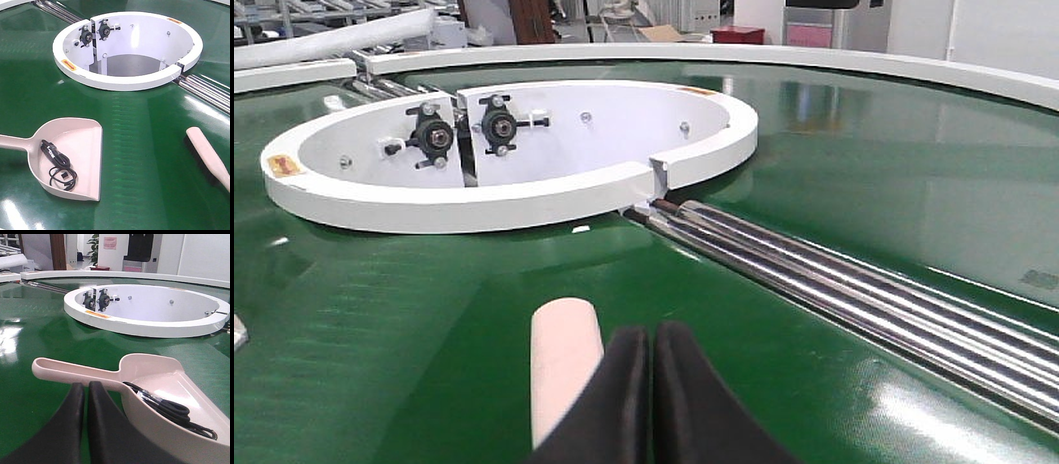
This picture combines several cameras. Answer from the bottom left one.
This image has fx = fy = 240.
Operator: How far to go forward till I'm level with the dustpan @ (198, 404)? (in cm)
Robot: 21.2
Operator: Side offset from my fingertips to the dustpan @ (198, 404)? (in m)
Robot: right by 0.184
